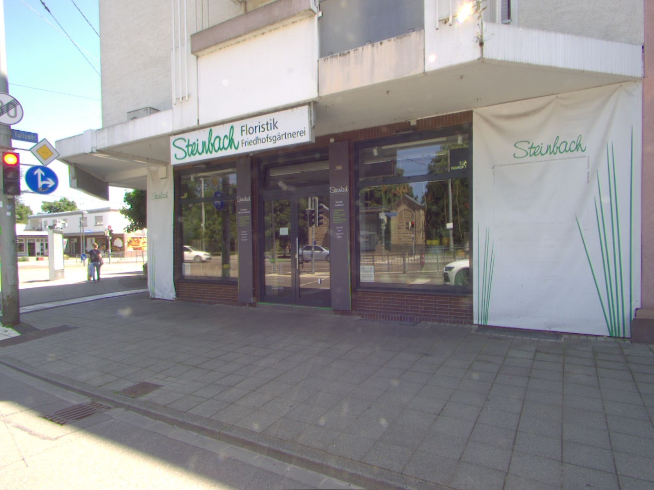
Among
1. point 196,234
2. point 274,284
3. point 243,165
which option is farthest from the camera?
point 196,234

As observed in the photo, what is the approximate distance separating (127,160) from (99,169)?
2.04m

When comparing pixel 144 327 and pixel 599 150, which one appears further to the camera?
pixel 144 327

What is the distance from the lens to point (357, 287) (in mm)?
7342

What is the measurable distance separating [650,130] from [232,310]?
7410mm

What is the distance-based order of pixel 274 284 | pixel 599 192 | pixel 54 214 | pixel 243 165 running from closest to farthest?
pixel 599 192 < pixel 243 165 < pixel 274 284 < pixel 54 214

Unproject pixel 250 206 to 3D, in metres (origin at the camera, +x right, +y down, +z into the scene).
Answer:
(-1.61, -0.79, 8.46)

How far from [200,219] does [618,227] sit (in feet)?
29.2

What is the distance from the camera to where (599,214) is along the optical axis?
548 cm

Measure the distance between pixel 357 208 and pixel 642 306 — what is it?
173 inches

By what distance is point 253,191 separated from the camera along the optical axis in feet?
28.0

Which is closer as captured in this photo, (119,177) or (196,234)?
(196,234)

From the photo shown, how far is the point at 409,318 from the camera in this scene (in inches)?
268

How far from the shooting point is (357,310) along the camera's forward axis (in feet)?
24.2

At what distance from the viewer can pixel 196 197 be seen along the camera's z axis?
1038 cm

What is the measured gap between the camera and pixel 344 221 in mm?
7320

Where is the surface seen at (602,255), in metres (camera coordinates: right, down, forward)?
(3.74, 0.15, 5.46)

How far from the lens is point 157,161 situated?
9632mm

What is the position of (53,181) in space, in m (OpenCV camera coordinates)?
(-5.78, -1.28, 8.49)

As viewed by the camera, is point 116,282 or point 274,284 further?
point 116,282

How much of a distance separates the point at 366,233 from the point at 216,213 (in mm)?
4915

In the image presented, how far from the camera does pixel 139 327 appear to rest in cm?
723

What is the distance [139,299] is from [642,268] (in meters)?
10.5
